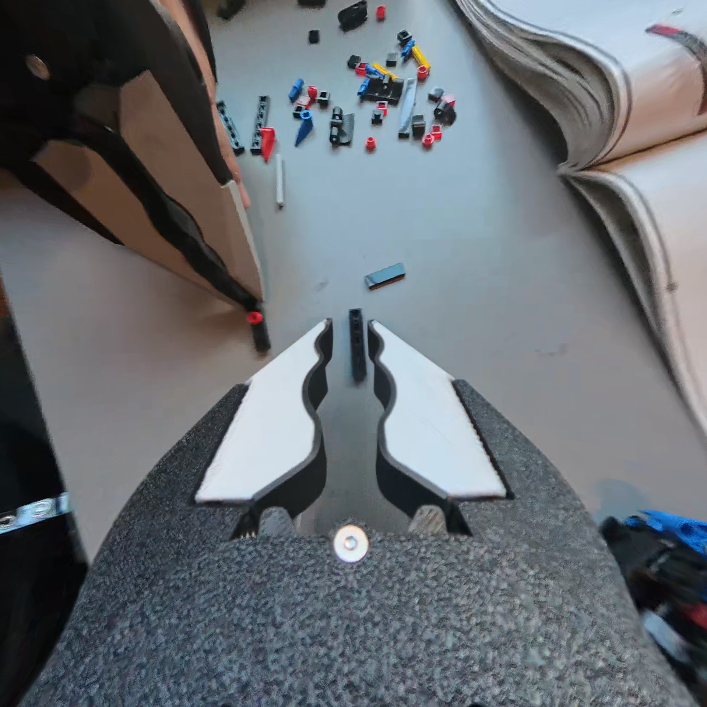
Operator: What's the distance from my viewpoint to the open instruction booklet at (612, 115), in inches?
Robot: about 5.9 in
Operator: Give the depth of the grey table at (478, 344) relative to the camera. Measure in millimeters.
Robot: about 170 mm
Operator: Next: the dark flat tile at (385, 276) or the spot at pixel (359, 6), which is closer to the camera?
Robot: the dark flat tile at (385, 276)
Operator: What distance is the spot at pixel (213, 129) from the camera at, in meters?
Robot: about 0.119 m
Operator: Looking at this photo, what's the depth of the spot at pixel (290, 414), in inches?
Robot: about 3.3 in
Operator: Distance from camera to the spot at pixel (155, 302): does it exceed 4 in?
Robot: yes
